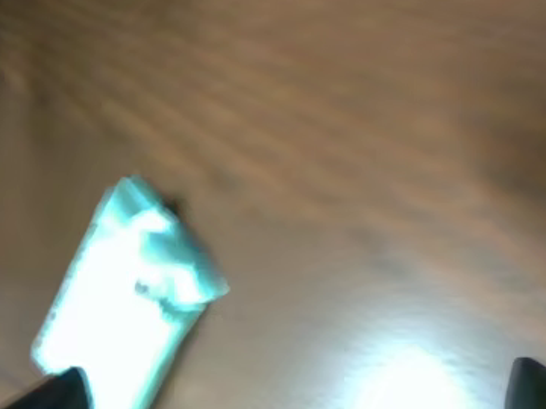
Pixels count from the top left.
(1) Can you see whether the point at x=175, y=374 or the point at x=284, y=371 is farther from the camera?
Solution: the point at x=175, y=374
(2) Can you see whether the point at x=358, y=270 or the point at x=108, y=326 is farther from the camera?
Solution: the point at x=108, y=326
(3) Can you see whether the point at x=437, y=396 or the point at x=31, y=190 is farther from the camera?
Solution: the point at x=31, y=190
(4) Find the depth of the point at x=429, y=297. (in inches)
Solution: 6.9 inches
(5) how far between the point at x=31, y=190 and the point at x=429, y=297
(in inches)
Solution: 10.6 inches
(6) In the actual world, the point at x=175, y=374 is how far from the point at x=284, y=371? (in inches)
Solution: 2.7 inches
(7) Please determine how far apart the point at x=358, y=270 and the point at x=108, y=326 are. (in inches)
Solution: 5.1 inches
